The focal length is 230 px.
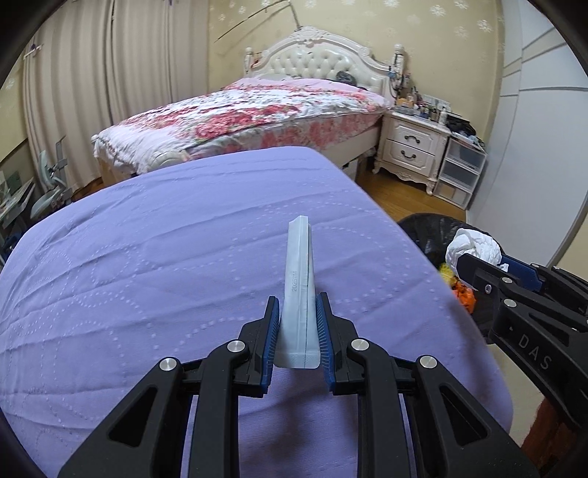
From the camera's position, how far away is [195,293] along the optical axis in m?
0.163

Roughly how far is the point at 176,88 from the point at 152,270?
3.048 metres

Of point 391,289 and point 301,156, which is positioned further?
point 301,156

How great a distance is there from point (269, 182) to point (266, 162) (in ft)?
0.240

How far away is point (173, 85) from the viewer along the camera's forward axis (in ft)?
6.375

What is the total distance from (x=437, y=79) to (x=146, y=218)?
7.262 feet

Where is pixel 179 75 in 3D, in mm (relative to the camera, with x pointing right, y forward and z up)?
(-1479, 1920, 2157)

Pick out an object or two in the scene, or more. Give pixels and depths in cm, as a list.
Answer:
- pink floral cover [257, 110]: 68.3 cm
- cream two-drawer nightstand [411, 147]: 142.1 cm
- lilac quilted cloth [183, 239]: 20.8 cm

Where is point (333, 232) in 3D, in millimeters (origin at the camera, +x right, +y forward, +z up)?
(35, 217, 15)

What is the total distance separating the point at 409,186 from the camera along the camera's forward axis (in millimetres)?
1620

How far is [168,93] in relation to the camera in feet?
6.436

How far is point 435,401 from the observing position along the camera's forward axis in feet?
0.144

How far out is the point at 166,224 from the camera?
0.740ft

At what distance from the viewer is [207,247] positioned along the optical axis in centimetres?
20.0

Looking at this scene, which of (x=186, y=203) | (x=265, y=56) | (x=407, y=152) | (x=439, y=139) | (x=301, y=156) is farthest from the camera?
(x=265, y=56)

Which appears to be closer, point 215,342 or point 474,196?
point 215,342

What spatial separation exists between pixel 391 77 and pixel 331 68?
1.937 ft

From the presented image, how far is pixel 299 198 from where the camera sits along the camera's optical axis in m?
0.260
